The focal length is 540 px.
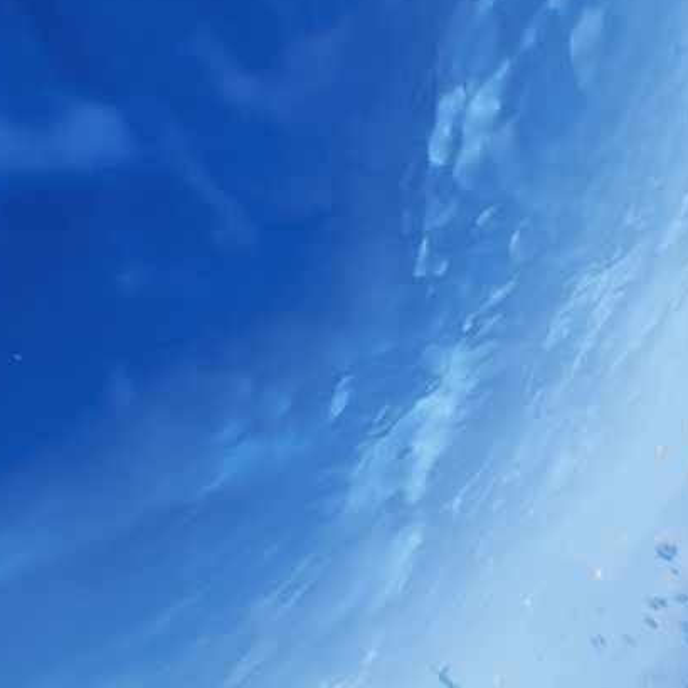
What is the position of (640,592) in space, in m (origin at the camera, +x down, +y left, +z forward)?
(18.94, -22.51, 36.86)

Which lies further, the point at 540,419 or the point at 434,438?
the point at 540,419

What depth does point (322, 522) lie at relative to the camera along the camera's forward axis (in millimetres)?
15719

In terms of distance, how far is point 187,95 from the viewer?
25.5 feet

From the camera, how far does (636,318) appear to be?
1120 inches

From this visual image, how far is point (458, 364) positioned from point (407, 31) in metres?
9.60

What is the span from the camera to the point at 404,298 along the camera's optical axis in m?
13.1

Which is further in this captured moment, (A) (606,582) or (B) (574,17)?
(A) (606,582)

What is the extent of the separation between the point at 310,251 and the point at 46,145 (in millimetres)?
4481

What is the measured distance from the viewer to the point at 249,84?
27.0 ft

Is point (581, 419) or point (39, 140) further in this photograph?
point (581, 419)

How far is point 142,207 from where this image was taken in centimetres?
808

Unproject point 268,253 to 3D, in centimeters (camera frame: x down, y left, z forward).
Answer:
(-154, 125, 984)

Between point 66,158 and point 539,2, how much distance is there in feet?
31.7

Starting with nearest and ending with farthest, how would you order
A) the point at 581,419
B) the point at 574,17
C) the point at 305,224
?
the point at 305,224, the point at 574,17, the point at 581,419

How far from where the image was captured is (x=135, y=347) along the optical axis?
355 inches

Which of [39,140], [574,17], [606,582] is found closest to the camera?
[39,140]

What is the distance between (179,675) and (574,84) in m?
18.6

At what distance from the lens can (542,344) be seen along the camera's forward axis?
2067 centimetres

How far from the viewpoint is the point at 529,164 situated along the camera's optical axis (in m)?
13.9

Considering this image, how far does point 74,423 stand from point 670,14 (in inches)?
712

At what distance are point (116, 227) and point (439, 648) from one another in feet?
124

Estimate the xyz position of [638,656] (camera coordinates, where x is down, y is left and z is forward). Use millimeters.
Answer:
(23629, -22200, 36175)
